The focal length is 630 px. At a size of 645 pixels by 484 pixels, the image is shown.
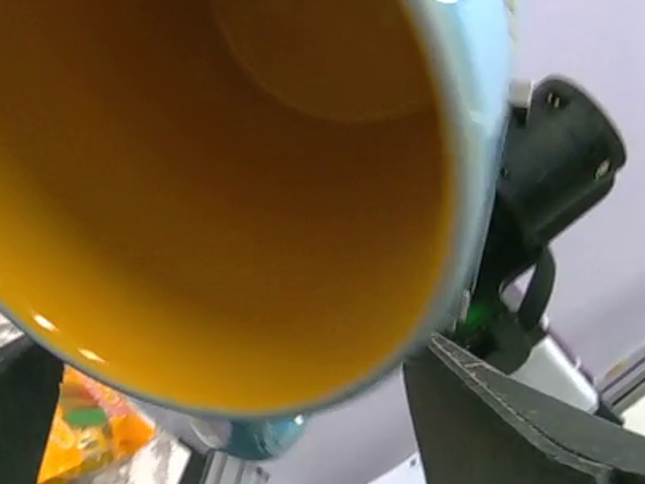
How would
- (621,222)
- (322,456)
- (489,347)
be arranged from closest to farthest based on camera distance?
(489,347)
(621,222)
(322,456)

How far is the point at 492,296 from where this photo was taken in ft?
1.074

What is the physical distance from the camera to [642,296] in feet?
2.554

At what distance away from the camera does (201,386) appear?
0.309 feet

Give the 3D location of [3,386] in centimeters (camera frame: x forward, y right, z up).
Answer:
(10.9, -5.9, -2.7)

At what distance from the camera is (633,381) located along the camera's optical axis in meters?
0.776

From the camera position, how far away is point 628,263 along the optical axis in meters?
0.767

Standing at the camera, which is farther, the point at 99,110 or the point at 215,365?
the point at 99,110

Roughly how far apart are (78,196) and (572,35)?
68.5cm

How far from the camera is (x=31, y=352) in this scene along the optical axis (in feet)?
0.406

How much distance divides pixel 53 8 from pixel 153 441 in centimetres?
74.5

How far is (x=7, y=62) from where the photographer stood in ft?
0.349

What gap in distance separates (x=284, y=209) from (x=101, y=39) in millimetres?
52

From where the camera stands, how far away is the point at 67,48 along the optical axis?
0.392 ft

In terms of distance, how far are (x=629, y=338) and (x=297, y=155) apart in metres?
0.761

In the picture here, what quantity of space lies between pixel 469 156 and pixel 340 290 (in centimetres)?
4.8

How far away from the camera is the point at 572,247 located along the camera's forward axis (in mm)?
765

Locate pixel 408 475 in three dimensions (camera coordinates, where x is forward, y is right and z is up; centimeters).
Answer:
(55.2, 7.5, -20.6)

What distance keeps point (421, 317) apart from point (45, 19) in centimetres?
8.9

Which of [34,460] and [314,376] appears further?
[34,460]

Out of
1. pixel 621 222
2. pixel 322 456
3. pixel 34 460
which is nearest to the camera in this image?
pixel 34 460

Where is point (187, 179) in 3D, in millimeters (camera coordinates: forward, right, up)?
(134, -30, 14)

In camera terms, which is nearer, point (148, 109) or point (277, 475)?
point (148, 109)
